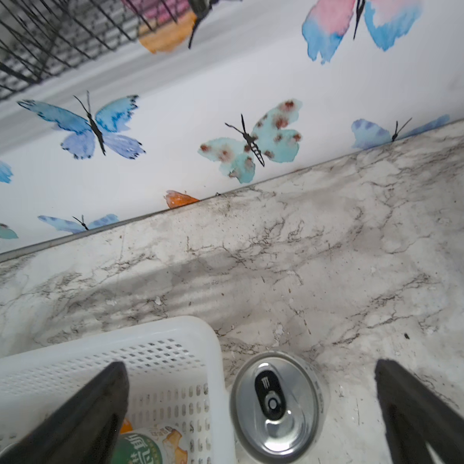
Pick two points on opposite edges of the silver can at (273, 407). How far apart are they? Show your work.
Real span ≈ 5.5 cm
Edge pixels: (230, 398), (323, 418)
Apparent span = √((323 − 230)² + (418 − 398)²) = 95 px
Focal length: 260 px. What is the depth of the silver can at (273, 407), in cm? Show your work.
Distance = focal length × real span ÷ apparent span = 260 × 5.5 ÷ 95 = 15.1 cm
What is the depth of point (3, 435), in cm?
30.3
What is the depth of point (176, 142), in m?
0.362
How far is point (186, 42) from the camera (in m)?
0.272
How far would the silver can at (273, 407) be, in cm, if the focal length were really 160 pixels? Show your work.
Distance = focal length × real span ÷ apparent span = 160 × 5.5 ÷ 95 = 9.3 cm
